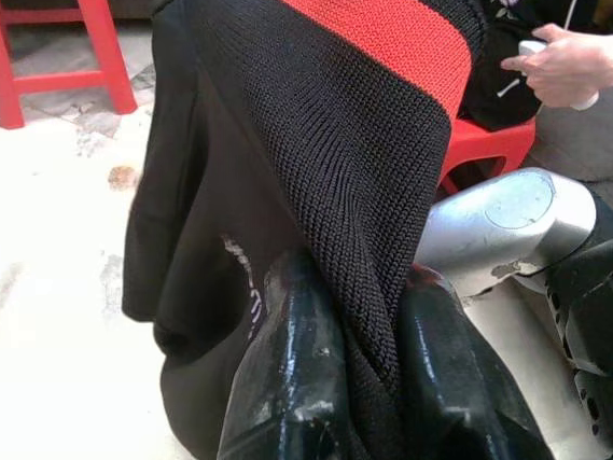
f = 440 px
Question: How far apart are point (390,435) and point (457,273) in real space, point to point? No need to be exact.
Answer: It's about 30 centimetres.

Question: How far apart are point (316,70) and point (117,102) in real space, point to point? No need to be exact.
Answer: It's about 108 centimetres.

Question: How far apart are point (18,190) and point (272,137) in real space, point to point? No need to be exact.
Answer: It's about 99 centimetres.

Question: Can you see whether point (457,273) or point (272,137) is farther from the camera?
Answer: It's point (457,273).

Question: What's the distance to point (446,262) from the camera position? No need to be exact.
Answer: About 34 centimetres.

